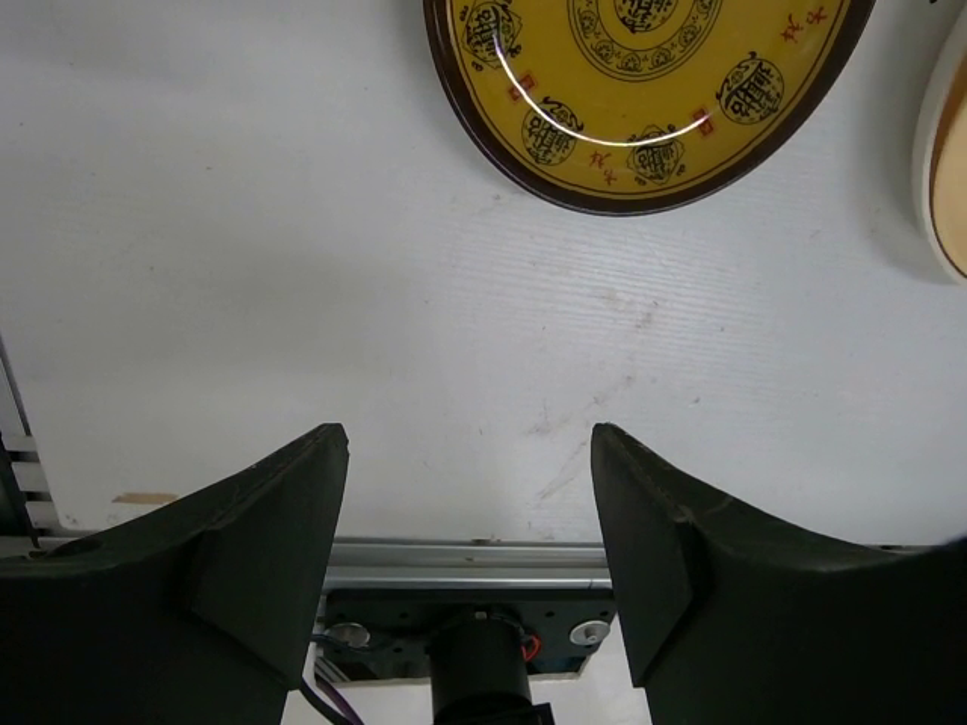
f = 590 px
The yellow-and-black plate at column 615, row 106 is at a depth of 8.5 inches.
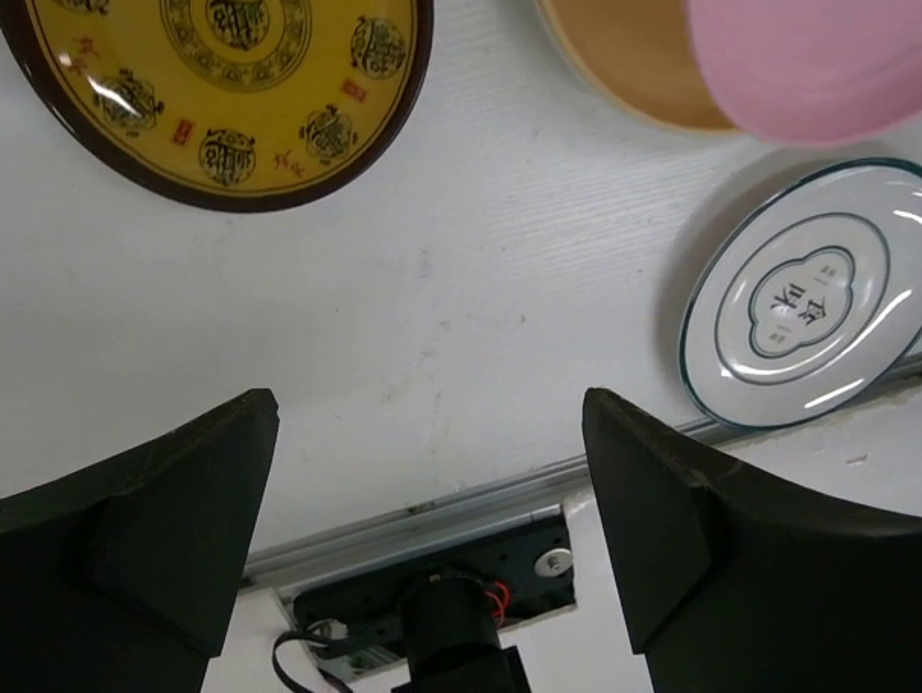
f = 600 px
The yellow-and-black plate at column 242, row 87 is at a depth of 9.3 inches.
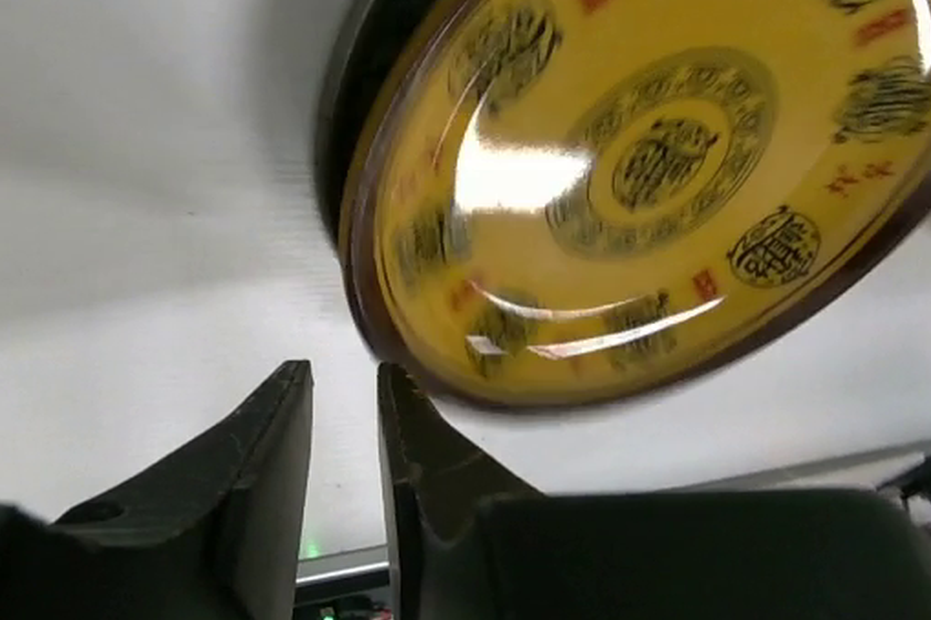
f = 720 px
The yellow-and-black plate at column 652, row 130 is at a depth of 5.8 inches.
